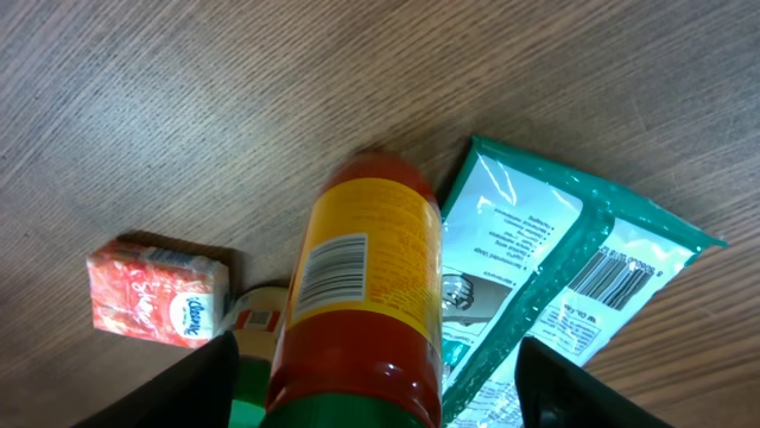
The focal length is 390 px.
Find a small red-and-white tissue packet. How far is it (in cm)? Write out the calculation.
Position in the image: (159, 287)
Endpoints: (90, 282), (223, 307)
Size in the image = √((223 - 90)² + (307 - 282)²) = 135 px
Real size ≈ 7.6 cm
Depth = focal length × real size / size in the image = 390 × 7.6 / 135 = 22.0 cm
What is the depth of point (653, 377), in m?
0.262
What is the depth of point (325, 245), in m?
0.123
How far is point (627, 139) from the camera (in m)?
0.190
